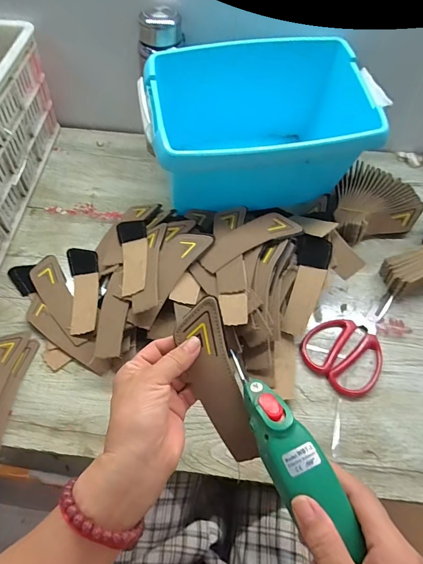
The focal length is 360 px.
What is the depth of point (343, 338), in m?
0.481
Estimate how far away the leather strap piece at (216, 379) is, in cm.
32.4
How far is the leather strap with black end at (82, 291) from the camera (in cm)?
51.8
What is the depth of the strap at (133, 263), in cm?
51.0
